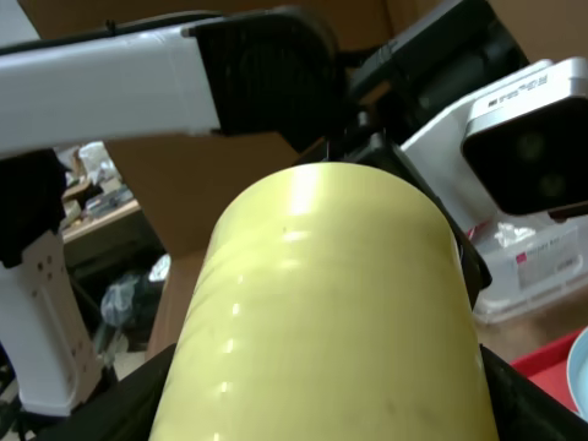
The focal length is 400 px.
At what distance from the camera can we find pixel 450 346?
68 mm

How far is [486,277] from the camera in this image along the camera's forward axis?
0.550ft

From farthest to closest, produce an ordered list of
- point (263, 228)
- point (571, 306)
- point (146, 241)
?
point (146, 241) > point (571, 306) > point (263, 228)

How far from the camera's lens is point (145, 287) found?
8.239 ft

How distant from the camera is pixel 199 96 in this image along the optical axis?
0.684 feet

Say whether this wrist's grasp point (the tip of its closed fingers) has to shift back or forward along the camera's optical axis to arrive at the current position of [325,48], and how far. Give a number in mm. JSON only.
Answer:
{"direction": "forward", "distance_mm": 92}

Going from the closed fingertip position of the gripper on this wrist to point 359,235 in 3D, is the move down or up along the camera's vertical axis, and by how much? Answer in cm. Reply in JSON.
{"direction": "up", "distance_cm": 3.2}

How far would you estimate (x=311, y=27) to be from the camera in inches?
7.25

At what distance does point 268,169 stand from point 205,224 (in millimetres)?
207

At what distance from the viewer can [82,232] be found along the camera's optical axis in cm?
261.0

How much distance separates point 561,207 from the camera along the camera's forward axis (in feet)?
0.422

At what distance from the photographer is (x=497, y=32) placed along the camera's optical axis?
0.180m

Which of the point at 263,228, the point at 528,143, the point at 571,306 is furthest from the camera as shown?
the point at 571,306

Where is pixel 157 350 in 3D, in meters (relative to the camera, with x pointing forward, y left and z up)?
(0.706, 0.234, -0.225)

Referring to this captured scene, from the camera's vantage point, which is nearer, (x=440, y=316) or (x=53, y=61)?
(x=440, y=316)

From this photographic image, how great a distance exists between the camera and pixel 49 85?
0.226 m

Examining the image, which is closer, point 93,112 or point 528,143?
point 528,143

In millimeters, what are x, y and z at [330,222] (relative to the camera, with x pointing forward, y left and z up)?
(79, -7, 0)

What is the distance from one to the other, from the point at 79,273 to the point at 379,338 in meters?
3.054

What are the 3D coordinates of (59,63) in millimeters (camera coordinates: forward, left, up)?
(219, 123, 83)

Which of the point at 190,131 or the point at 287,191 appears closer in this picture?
the point at 287,191

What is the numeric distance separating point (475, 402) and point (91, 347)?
0.439 m

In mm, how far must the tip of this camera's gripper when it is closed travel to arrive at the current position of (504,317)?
454

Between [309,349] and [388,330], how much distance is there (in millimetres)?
13

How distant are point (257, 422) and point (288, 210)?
0.042 m

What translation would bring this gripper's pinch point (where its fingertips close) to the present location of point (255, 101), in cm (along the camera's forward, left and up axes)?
(10.8, 2.7, 9.5)
